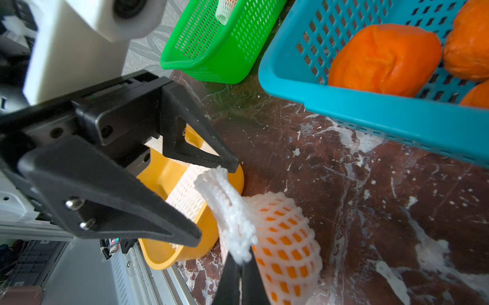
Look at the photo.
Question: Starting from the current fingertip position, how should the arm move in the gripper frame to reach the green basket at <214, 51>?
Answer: Left 38 millimeters, up 100 millimeters and forward 227 millimeters

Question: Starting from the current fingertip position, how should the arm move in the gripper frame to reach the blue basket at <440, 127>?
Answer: Right 77 millimeters, up 67 millimeters and forward 1 millimeter

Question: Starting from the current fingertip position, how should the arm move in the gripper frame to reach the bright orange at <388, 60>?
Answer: Right 104 millimeters, up 88 millimeters and forward 74 millimeters

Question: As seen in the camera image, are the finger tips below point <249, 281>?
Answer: No

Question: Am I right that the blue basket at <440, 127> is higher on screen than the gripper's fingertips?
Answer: Yes

